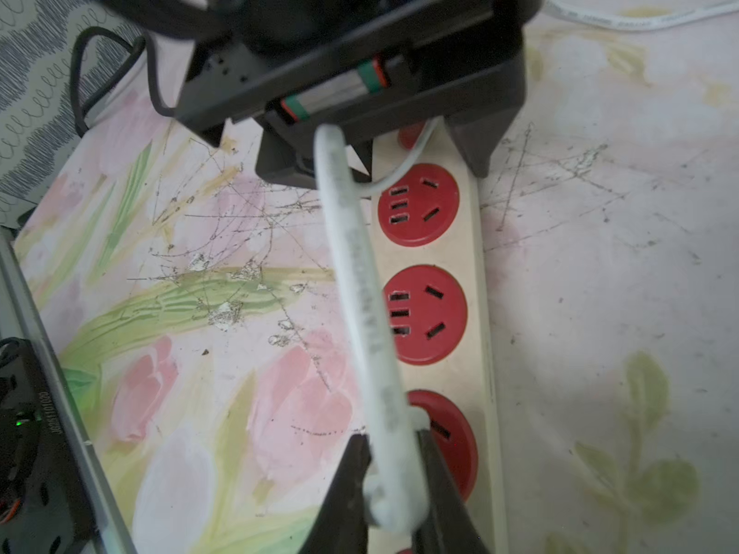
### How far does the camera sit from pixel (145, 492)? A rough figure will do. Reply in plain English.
Relative to the camera, pixel (145, 492) sits at a depth of 8 in.

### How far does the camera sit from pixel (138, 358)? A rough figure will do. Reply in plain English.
Relative to the camera, pixel (138, 358) sits at a depth of 9 in.

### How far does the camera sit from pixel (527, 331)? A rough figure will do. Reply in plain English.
Relative to the camera, pixel (527, 331) sits at a depth of 5 in.

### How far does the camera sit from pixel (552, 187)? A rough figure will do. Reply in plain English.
Relative to the camera, pixel (552, 187) sits at a depth of 6 in.

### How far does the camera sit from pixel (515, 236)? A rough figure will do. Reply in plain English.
Relative to the camera, pixel (515, 236) sits at a depth of 6 in.

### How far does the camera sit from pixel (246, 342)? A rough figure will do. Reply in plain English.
Relative to the camera, pixel (246, 342) sits at a depth of 8 in.

